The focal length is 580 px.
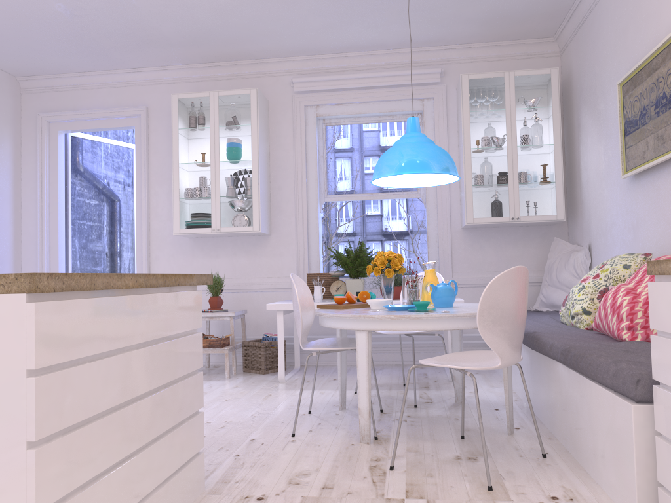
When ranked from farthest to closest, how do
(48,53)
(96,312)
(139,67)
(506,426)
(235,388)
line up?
(139,67) > (48,53) > (235,388) > (506,426) > (96,312)

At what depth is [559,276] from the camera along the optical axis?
4819 mm

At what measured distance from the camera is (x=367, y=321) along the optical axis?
9.28 feet

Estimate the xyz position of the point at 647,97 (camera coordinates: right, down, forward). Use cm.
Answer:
(177, -87, 330)

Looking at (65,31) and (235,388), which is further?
(65,31)

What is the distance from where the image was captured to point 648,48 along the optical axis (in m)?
3.42

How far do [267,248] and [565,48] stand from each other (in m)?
3.25

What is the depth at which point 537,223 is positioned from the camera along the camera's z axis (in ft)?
16.4

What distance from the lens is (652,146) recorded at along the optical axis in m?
3.25

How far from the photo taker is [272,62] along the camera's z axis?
561 centimetres

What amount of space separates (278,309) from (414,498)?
255 cm

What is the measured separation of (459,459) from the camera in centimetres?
256

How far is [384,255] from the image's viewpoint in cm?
357

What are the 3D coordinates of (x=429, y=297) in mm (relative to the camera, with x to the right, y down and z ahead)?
(557, 274, 3444)

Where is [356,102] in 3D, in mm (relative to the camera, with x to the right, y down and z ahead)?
(197, -1425, 5555)

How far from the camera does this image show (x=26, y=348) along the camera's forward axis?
127cm

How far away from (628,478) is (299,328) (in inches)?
67.1

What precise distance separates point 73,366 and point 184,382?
70 cm

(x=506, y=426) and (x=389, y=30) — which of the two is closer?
(x=506, y=426)

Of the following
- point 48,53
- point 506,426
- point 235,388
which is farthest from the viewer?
point 48,53

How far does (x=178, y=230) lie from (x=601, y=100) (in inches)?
144

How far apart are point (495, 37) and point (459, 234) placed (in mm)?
1794

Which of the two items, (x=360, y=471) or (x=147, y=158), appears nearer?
(x=360, y=471)
